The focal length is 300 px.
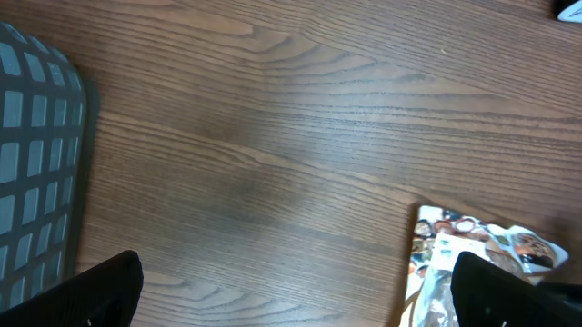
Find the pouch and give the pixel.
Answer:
(439, 279)

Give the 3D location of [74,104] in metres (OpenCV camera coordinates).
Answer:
(-0.188, -0.052, 0.252)

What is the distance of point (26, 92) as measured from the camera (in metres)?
0.19

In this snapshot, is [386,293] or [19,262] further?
[386,293]

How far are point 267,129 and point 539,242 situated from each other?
1.111 ft

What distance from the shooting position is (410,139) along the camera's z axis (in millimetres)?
320

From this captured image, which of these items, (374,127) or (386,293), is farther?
(386,293)

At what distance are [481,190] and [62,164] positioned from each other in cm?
41.8

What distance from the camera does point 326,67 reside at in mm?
309

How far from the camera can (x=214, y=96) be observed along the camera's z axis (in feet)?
1.02

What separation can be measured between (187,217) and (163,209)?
0.03 m

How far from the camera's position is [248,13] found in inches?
11.82

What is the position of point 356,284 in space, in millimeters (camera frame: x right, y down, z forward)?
(73, 138, 339)

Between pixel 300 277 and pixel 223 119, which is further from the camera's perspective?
pixel 300 277

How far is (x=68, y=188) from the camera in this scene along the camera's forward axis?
0.27 m

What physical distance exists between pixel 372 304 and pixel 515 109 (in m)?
0.27

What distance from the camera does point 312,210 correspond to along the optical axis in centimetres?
32.7

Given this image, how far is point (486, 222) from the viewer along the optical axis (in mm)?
334
